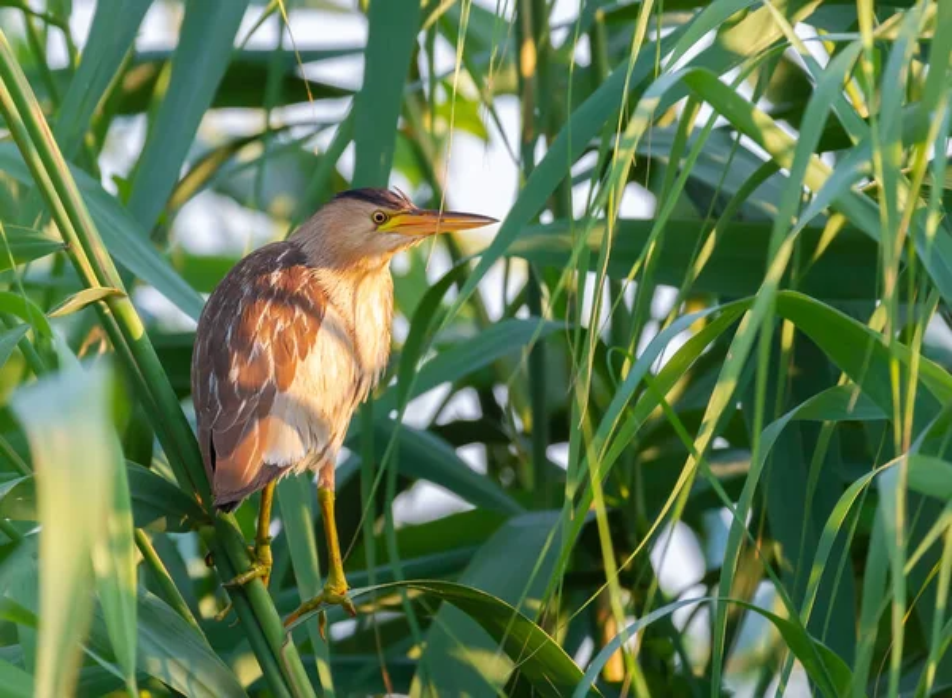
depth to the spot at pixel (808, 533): 0.982 metres
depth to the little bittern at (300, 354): 1.024 metres
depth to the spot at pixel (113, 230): 0.912 metres
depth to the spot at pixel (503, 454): 1.277 metres
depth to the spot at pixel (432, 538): 1.135 metres
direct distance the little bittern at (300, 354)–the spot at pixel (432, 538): 0.163 metres
